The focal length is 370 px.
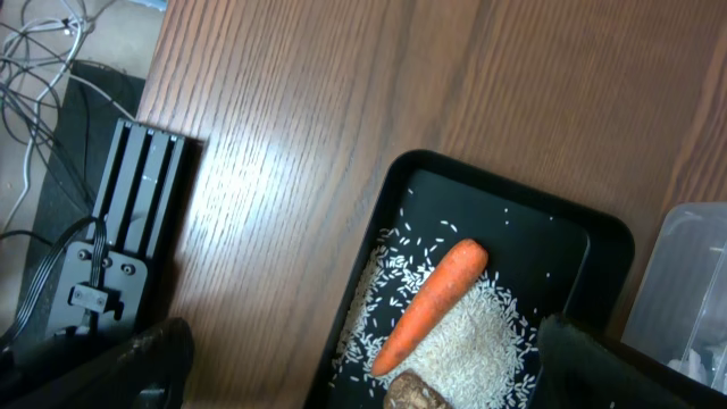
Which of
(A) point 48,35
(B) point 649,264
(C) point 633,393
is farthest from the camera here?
(A) point 48,35

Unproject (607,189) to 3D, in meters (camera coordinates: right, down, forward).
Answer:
(0.197, -0.013, 0.300)

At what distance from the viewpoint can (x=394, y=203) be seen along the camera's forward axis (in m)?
0.30

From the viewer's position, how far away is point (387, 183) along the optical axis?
28.3 cm

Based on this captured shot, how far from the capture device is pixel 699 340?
0.27 m

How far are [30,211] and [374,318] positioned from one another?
134.4 cm

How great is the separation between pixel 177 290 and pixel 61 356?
89 mm

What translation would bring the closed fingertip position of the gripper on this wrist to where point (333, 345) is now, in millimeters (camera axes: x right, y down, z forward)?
(-27, 83, 212)

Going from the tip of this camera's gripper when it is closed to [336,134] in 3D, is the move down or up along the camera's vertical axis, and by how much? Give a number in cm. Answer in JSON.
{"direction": "up", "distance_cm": 9.3}

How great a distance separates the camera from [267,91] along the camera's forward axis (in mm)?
310

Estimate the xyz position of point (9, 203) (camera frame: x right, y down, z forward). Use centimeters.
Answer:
(-111.1, -0.4, 113.8)

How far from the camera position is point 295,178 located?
311 mm

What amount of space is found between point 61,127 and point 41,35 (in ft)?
0.94

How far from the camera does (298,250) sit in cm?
31.3

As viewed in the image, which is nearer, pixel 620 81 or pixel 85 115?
pixel 620 81

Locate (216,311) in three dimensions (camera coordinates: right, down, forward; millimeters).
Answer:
(-130, 92, 318)

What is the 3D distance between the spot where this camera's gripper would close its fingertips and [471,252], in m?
0.20

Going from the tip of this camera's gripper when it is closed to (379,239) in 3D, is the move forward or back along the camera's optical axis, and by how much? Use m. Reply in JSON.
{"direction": "forward", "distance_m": 0.211}

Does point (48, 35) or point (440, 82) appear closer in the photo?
point (440, 82)

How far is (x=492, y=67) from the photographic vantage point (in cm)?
30.2

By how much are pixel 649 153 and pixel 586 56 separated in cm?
9.5

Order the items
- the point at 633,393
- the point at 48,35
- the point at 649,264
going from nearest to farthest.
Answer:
the point at 633,393 → the point at 649,264 → the point at 48,35

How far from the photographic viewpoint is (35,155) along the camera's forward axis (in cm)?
113.0

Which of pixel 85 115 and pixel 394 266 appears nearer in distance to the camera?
pixel 394 266

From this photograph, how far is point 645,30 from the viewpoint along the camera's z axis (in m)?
0.30

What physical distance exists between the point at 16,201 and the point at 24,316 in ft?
3.96

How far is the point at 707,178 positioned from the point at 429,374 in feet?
0.90
